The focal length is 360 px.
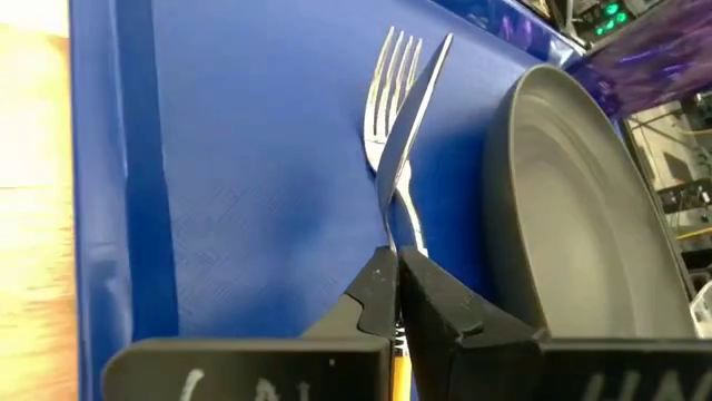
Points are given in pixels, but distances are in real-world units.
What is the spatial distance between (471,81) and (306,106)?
14.1 cm

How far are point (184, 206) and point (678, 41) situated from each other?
36.3 cm

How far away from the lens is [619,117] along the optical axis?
33.5 cm

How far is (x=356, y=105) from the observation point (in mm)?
163

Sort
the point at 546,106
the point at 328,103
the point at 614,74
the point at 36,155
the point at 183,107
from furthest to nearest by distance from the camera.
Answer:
1. the point at 614,74
2. the point at 546,106
3. the point at 328,103
4. the point at 183,107
5. the point at 36,155

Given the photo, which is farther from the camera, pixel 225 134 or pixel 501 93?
pixel 501 93

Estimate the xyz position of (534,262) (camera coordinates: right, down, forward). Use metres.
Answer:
(0.102, 0.034, 0.210)

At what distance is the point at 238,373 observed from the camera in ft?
0.12

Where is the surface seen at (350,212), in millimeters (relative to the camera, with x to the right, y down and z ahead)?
(-3, 3, 142)

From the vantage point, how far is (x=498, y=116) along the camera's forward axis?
182 millimetres

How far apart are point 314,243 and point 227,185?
0.115ft

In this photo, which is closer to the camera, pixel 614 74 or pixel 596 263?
pixel 596 263

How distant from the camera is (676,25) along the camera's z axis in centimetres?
27.2

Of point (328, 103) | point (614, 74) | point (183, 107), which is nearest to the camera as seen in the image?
point (183, 107)

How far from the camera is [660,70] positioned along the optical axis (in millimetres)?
288

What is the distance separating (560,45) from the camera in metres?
0.34

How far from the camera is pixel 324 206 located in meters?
0.14

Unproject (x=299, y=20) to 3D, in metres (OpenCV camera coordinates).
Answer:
(-0.026, -0.080, 0.157)

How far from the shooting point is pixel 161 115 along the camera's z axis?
0.11m

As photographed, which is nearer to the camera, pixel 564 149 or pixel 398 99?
pixel 398 99

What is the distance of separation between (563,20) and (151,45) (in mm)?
377

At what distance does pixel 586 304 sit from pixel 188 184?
9.52 inches

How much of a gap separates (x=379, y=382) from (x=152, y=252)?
0.08 meters
